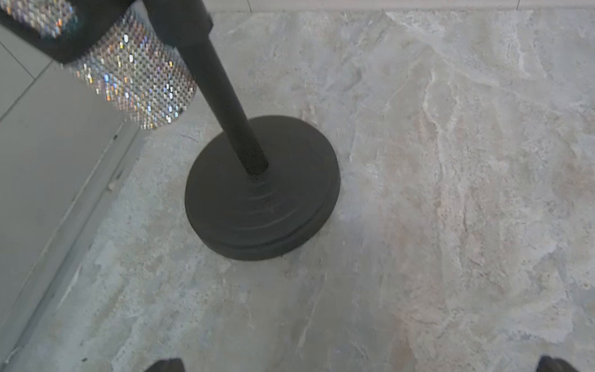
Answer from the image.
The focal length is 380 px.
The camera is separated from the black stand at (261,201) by 25 cm.
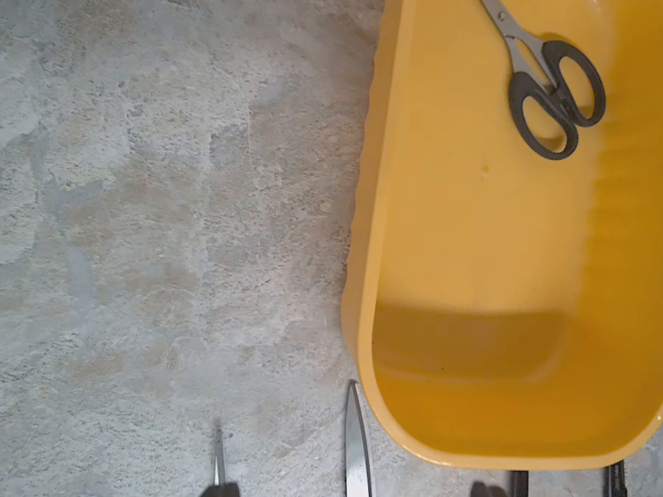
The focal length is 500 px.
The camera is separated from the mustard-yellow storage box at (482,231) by 26 cm.
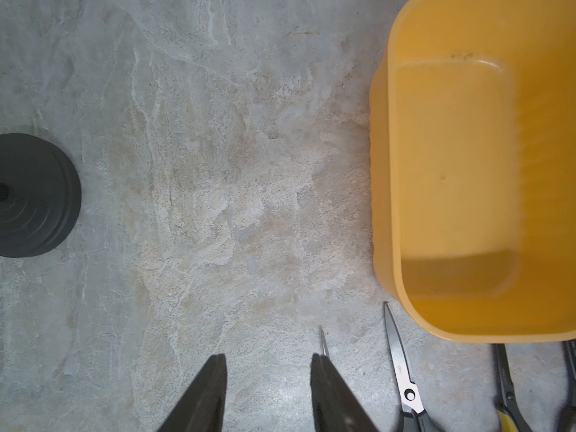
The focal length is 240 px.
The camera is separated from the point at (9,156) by 20 cm.
